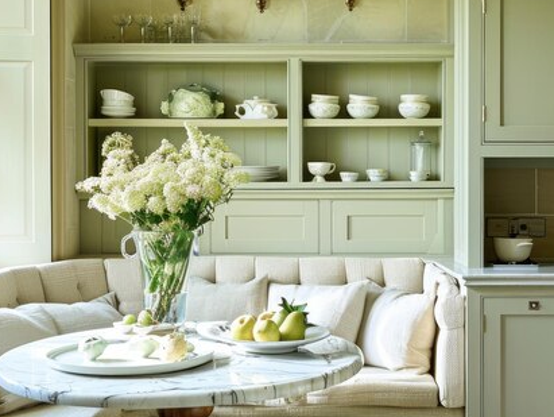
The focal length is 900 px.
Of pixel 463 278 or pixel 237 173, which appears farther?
pixel 463 278

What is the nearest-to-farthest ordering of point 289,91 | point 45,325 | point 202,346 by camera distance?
point 202,346 < point 45,325 < point 289,91

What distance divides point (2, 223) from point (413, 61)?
204 cm

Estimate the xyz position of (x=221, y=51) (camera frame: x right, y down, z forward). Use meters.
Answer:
(-0.26, -0.74, 4.28)

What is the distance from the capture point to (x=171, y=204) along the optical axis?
8.43 ft

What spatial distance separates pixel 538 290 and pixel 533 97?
2.70 ft

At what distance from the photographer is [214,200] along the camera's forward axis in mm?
2667

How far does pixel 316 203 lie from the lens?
4316 mm

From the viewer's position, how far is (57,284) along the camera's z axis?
3952mm

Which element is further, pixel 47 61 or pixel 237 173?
pixel 47 61

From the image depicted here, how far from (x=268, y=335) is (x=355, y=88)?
218cm

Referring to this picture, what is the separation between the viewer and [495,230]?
4274 mm

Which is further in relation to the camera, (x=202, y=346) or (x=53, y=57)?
(x=53, y=57)

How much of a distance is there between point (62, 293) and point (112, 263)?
32 centimetres

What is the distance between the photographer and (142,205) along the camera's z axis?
2.60m

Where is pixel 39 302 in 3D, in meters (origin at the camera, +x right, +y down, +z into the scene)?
(-0.99, 0.39, 3.81)

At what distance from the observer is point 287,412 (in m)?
3.66

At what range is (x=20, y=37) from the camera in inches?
159

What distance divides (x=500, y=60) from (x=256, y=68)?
49.6 inches

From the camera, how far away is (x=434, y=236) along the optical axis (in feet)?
14.1

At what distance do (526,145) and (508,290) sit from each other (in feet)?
2.09

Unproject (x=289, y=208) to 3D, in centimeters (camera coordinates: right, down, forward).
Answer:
(6, 0, 433)

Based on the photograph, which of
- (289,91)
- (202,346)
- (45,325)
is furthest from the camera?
(289,91)
